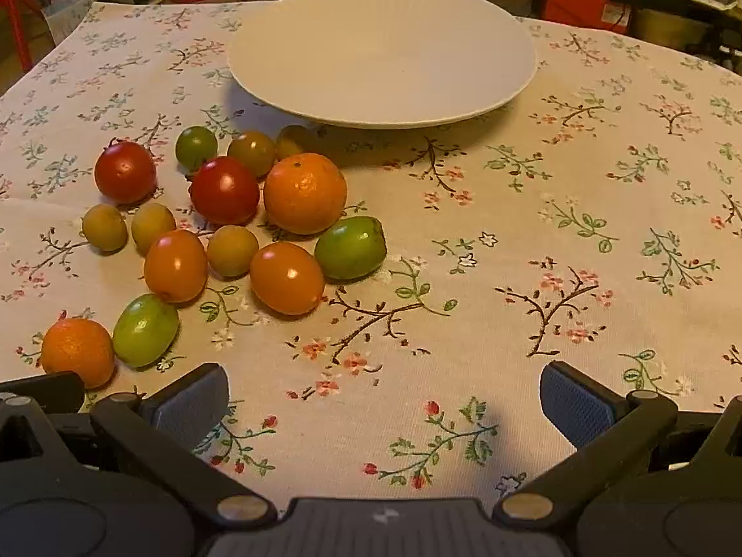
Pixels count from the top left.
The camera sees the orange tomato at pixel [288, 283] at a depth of 20.4 cm.
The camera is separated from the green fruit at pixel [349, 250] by 21.1 cm.
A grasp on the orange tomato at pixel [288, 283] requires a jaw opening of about 3.6 cm.
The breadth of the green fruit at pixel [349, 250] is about 3.2 cm.
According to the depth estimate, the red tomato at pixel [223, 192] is 23.7 cm from the camera.
